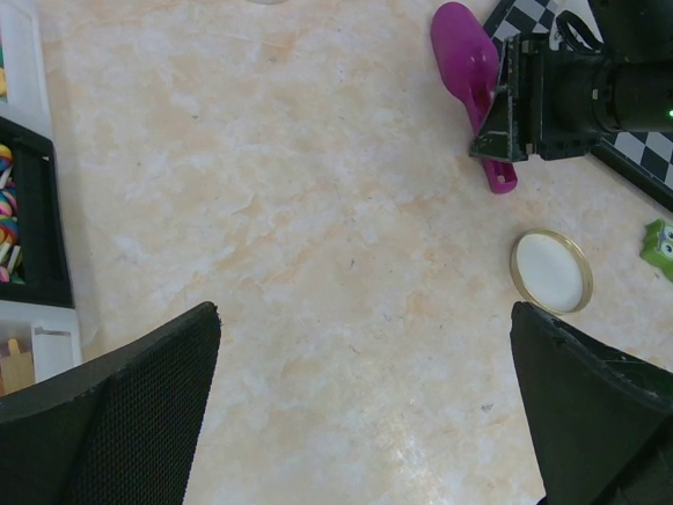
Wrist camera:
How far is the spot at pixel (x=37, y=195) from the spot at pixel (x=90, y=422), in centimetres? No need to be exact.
about 29 centimetres

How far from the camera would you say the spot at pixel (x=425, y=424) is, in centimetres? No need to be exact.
about 37 centimetres

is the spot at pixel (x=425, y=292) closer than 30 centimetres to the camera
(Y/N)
N

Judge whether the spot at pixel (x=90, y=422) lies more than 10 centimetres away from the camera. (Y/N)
N

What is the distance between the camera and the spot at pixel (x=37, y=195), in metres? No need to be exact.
about 0.32 metres

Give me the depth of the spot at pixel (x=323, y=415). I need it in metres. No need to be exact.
about 0.35 metres

